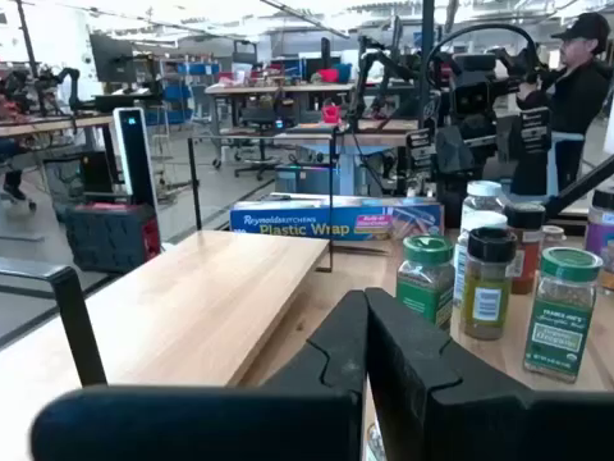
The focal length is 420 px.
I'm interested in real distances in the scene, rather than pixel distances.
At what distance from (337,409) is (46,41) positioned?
476.3 centimetres

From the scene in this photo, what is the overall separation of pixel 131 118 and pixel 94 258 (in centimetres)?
93.3

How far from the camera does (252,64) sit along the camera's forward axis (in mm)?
4399

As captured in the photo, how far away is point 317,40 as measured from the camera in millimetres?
4267

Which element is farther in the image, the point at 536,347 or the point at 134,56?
the point at 134,56

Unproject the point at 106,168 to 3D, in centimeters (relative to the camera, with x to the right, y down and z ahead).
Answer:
(-154.1, -47.8, 325.3)

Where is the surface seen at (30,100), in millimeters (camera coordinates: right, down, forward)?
(-2193, -1030, 3358)

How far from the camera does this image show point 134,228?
2.457 metres

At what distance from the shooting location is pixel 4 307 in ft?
7.236

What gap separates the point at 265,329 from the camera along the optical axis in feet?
1.184

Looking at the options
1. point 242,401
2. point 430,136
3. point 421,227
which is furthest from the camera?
point 421,227

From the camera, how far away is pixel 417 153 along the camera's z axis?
22.06 inches

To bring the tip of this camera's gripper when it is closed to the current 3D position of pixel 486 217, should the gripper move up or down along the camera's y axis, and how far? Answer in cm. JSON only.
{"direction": "up", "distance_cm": 3.4}

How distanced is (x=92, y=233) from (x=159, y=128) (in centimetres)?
213.2

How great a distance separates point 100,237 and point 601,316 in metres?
2.659

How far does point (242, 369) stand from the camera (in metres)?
0.319

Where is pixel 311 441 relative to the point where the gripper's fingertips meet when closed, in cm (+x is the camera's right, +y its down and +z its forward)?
(-1.4, -0.2, -7.4)

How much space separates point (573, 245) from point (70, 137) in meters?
4.032

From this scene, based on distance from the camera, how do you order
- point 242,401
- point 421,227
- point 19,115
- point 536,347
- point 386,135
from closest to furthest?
point 242,401, point 536,347, point 421,227, point 386,135, point 19,115

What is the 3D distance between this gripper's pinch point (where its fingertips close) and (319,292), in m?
0.407

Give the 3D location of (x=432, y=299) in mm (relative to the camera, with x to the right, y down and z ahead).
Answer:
(111, 60, 359)

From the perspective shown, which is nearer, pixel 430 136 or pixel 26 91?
pixel 430 136

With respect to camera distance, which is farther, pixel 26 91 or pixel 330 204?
pixel 26 91

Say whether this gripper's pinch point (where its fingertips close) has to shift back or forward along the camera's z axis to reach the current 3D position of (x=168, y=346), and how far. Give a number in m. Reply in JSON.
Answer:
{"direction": "forward", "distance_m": 0.233}

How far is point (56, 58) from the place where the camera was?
389.3 cm

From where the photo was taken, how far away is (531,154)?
0.530 metres
